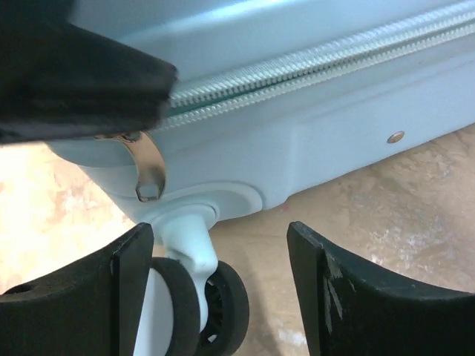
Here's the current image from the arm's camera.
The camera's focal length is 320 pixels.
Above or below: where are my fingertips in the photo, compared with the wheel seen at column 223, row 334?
above
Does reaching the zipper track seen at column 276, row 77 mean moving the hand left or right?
right
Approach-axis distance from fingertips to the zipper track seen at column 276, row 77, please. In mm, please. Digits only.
13
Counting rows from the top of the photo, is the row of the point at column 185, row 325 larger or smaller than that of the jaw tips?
larger
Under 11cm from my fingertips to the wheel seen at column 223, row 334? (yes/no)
yes
